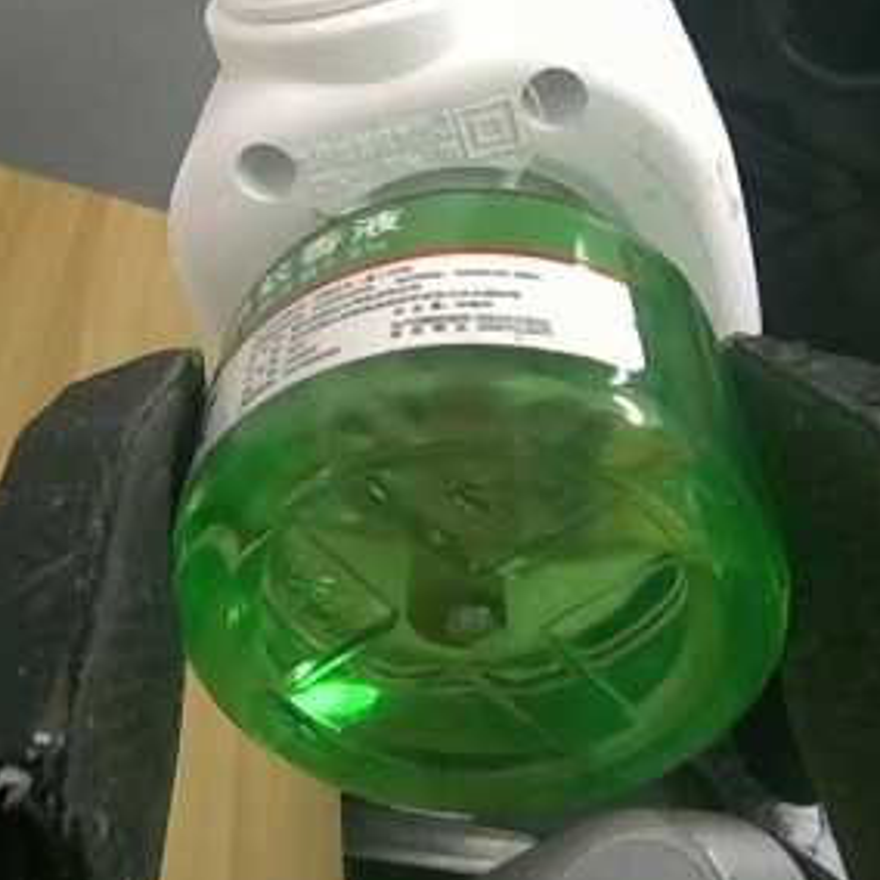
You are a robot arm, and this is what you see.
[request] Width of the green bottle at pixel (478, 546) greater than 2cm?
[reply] yep
